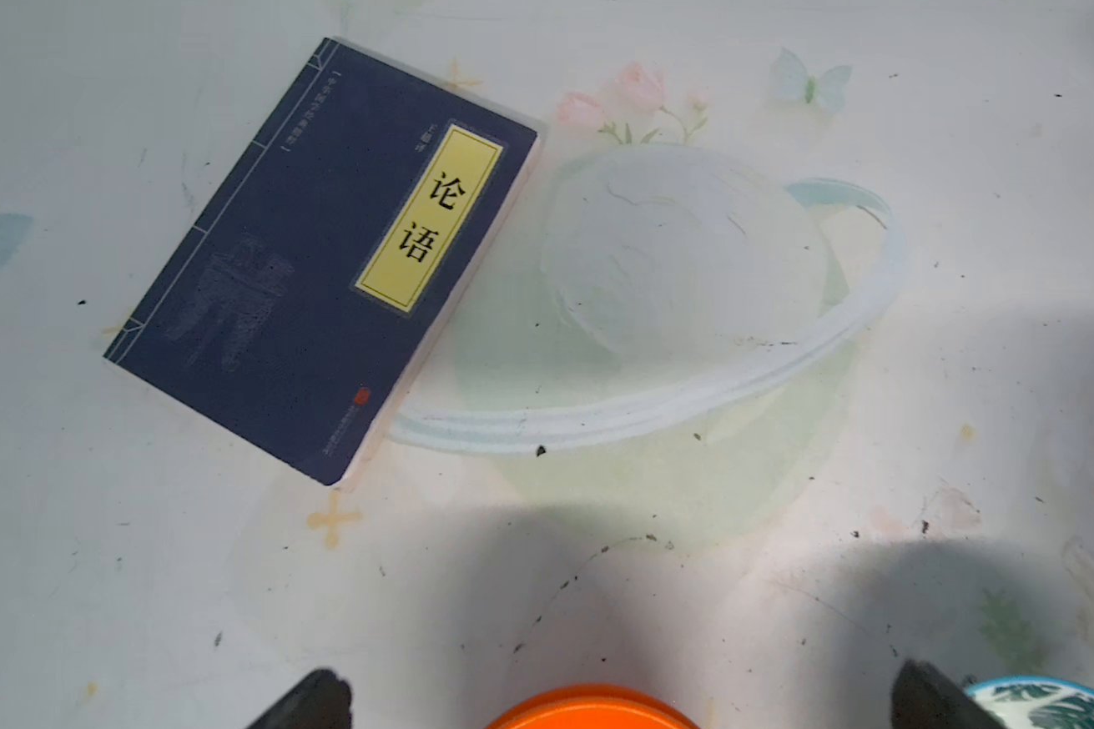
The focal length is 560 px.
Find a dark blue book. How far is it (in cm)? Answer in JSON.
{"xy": [281, 328], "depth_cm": 25.6}
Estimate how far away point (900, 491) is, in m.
0.257
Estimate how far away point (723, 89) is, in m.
0.303
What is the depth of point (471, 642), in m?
0.237
